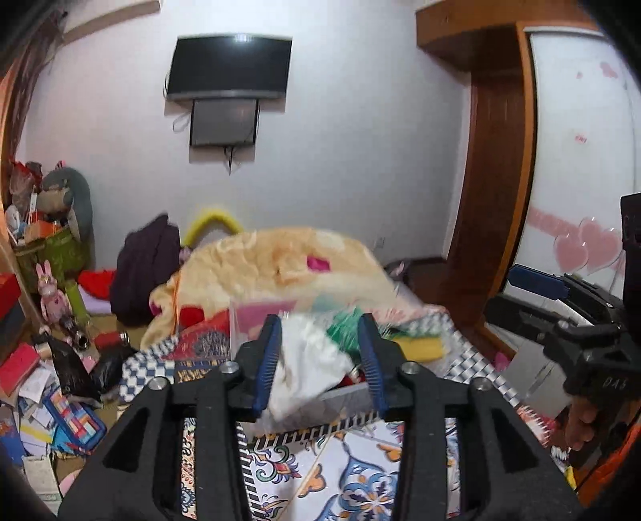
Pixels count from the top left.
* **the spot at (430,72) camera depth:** 5.0 feet
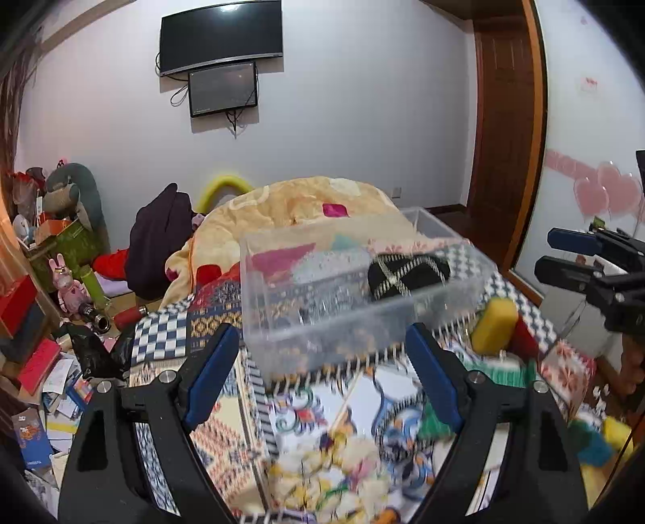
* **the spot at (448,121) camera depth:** 5.6 feet
